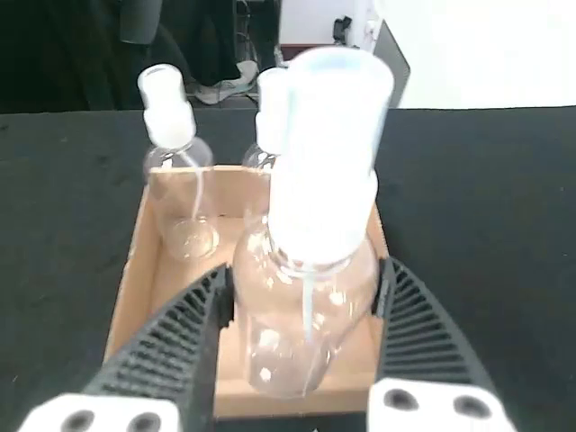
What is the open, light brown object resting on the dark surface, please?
It is an open box.
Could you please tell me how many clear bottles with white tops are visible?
Three bottles
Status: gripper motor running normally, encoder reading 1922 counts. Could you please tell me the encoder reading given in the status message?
The encoder reading is 1922 counts.
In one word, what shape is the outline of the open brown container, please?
Rectangular
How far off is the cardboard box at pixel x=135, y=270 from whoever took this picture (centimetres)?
Seen from the camera, the cardboard box at pixel x=135, y=270 lies at a depth of 24.5 centimeters.
